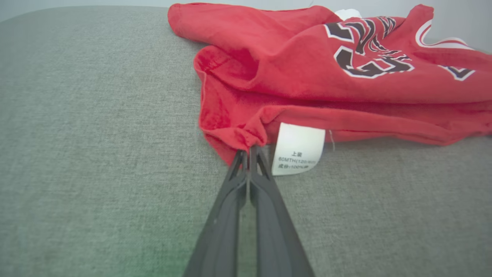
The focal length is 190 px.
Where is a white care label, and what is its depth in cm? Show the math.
Location: (298, 147)
Edge pixels: (294, 174), (303, 126)
Size in the image = √((303 - 294)² + (174 - 126)²) = 49 px
Real size ≈ 3.0 cm
Distance from the camera = focal length × real size / size in the image = 190 × 3.0 / 49 = 11.6 cm
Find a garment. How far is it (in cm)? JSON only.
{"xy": [307, 77], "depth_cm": 12.9}
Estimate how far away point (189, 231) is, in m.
0.097
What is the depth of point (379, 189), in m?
0.120
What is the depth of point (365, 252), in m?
0.100
